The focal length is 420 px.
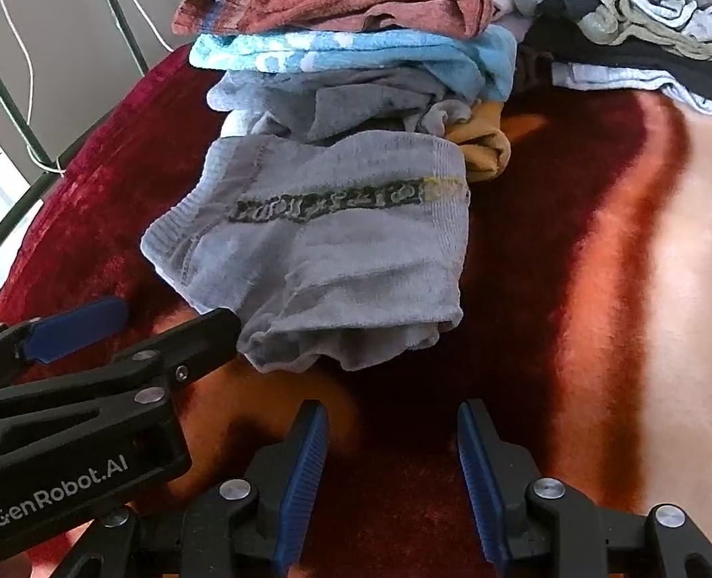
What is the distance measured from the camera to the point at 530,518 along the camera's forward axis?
67 millimetres

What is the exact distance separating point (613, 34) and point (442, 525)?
26.1cm

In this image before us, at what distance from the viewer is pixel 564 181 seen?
0.152 meters

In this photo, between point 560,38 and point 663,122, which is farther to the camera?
point 560,38

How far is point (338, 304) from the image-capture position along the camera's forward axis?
11.3 centimetres

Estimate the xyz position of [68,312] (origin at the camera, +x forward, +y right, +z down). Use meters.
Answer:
(0.156, -0.131, 0.009)

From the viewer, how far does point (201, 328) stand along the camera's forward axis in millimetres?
127

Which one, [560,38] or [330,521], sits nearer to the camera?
[330,521]

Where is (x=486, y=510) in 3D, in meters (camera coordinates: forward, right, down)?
(0.074, 0.026, 0.045)

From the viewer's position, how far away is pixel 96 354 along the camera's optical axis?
0.176 m

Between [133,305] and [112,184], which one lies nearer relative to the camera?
[133,305]

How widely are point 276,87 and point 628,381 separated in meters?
0.191

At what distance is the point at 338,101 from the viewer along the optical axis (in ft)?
0.513

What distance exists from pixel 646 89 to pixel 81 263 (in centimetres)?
35.8

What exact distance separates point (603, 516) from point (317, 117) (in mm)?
166

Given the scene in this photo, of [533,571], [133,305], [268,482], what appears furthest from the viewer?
[133,305]

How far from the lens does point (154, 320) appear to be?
18.0 centimetres

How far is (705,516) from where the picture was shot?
0.231 feet

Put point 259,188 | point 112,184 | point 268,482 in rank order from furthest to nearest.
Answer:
point 112,184, point 259,188, point 268,482

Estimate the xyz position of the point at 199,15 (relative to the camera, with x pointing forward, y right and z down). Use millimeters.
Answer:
(146, -72, -120)

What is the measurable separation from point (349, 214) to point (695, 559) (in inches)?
5.44

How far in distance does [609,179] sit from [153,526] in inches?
7.60

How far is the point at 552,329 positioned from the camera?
118 mm
